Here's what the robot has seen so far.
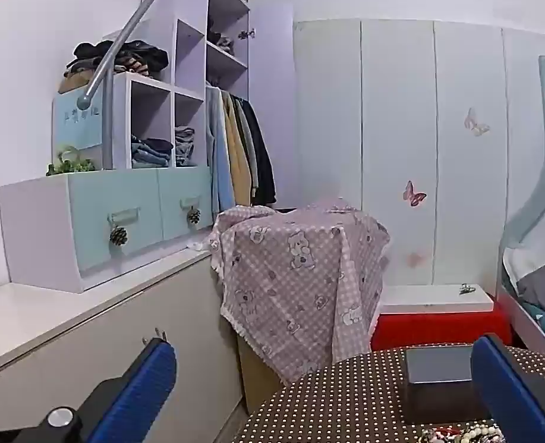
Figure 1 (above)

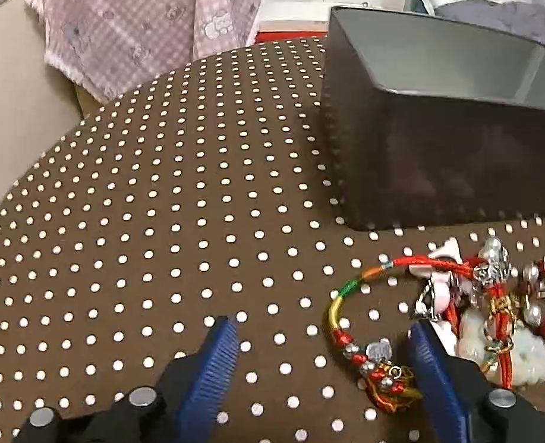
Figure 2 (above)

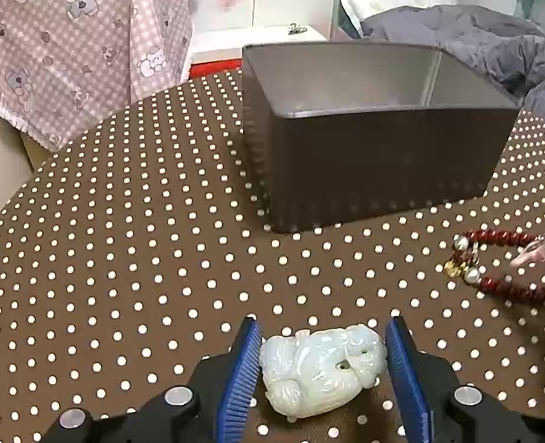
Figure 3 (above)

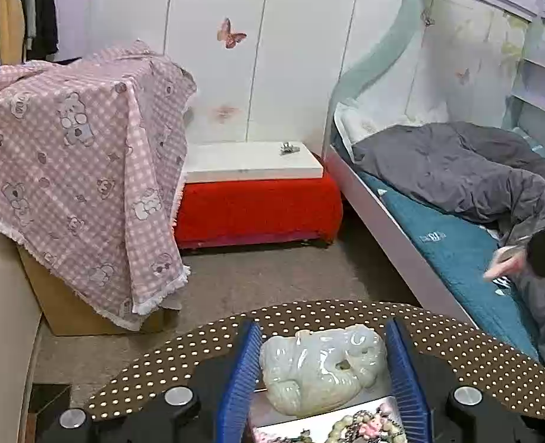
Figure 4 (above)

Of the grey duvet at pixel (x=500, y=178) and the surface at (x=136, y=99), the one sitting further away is the grey duvet at pixel (x=500, y=178).
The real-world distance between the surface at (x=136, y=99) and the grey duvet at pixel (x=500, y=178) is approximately 1089 millimetres.
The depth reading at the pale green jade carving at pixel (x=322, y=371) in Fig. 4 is 108 millimetres.
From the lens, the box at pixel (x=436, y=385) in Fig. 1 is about 373 millimetres away.
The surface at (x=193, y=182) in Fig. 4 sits 1390 millimetres from the camera.
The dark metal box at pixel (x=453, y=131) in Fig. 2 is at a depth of 115 millimetres.
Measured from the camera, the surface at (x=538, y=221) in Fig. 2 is 159 millimetres away.
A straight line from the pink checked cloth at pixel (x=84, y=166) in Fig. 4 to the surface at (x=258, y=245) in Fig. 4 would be 955 millimetres long.
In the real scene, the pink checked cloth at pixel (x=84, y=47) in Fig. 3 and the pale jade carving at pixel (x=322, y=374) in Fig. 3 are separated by 947 millimetres, point to point.
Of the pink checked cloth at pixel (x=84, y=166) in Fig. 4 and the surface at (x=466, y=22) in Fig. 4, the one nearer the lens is the pink checked cloth at pixel (x=84, y=166) in Fig. 4.
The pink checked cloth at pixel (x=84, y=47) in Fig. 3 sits 758 millimetres from the camera.
